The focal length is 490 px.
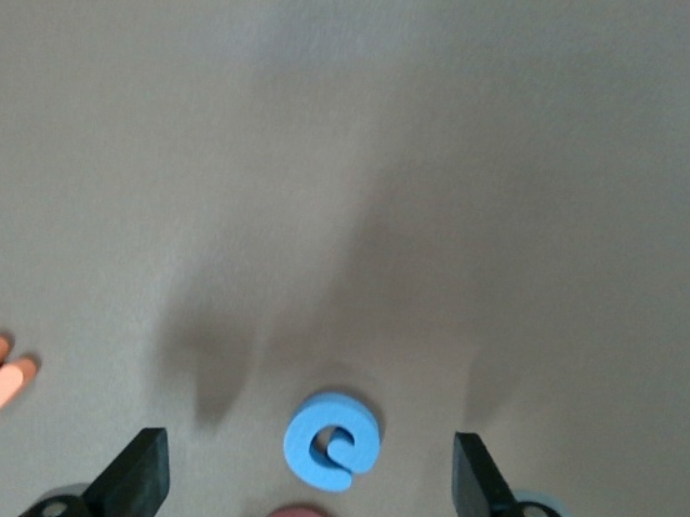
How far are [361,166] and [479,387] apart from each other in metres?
0.085

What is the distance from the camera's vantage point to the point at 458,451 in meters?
0.141

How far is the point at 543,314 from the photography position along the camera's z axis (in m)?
0.163

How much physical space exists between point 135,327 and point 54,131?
2.68 inches

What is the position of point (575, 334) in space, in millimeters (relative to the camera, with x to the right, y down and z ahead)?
(79, 26, 164)

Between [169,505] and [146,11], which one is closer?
[146,11]

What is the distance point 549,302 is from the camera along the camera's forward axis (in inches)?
6.42

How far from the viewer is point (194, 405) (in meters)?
0.166

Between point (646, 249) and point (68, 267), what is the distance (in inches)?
7.59

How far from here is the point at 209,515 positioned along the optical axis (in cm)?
17.1

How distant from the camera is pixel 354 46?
15.2 centimetres

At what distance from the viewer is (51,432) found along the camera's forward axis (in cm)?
16.6

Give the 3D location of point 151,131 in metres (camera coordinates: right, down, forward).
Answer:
(-0.061, -0.040, 0.154)

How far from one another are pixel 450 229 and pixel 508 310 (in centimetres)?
3.4

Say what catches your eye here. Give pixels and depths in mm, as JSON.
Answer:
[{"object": "blue foam letter", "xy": [331, 440], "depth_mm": 161}]

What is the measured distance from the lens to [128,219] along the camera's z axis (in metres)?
0.157
